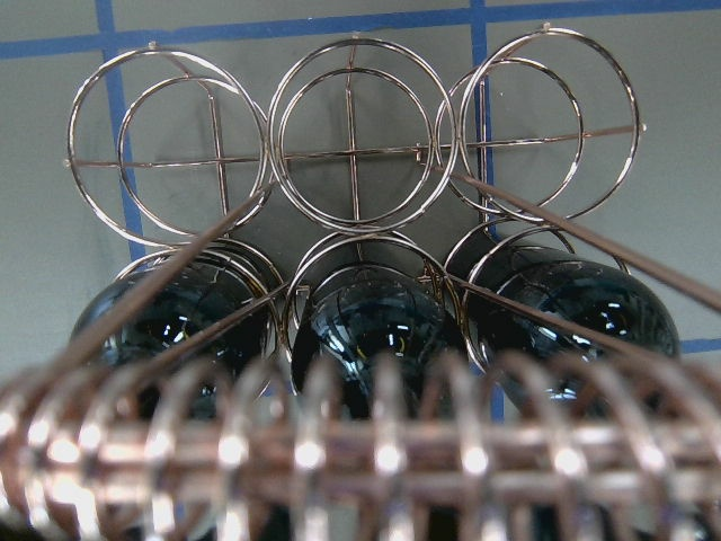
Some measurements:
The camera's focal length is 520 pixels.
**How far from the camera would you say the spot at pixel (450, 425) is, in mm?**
122 mm.

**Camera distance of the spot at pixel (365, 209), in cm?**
35.1 cm.

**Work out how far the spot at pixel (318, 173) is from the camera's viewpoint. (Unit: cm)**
34.6 cm.

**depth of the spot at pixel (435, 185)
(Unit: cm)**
35.1 cm.

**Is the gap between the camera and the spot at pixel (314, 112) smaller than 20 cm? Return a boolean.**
False

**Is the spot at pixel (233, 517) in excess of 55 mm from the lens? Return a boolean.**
True

